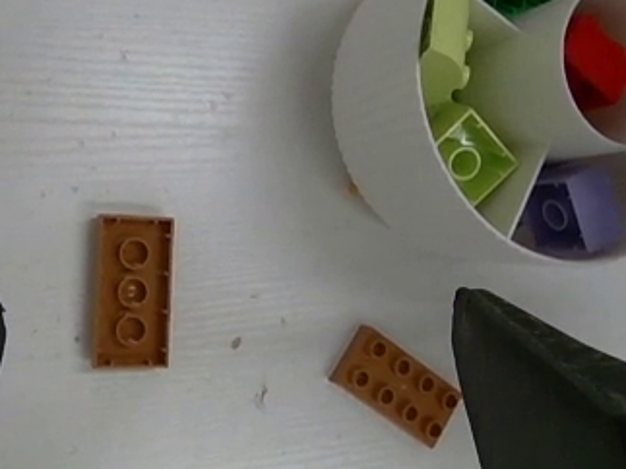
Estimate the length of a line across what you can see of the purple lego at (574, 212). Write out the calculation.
True size: about 3.6 cm
Endpoints: (574, 165), (574, 252)
Apparent size = 252 - 165 = 87 px
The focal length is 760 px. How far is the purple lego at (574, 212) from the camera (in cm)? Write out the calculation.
Depth = focal length * true size / apparent size = 760 * 3.6 / 87 = 31.4 cm
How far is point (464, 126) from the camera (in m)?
0.297
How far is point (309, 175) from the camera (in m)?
0.359
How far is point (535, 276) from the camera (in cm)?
40.5
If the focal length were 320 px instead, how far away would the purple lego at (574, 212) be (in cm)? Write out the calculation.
Depth = focal length * true size / apparent size = 320 * 3.6 / 87 = 13.2 cm
